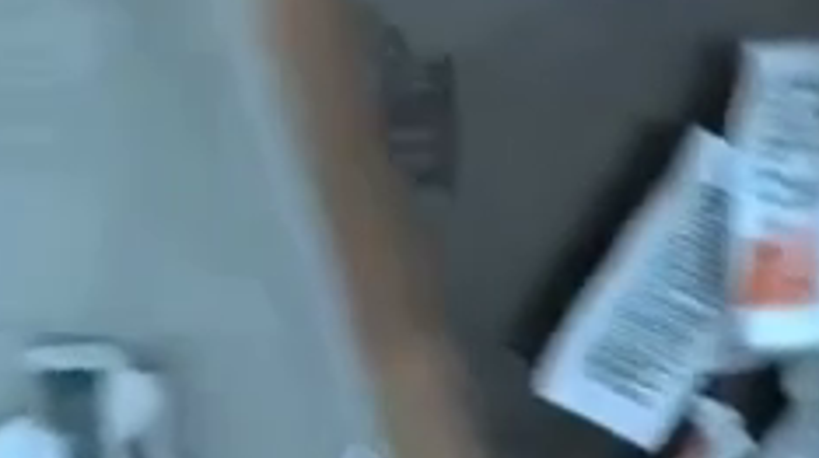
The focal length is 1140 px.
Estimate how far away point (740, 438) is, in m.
0.248
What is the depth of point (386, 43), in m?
0.231
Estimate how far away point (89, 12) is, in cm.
22.2
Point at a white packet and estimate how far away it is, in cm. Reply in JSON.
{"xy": [621, 365], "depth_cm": 23.9}
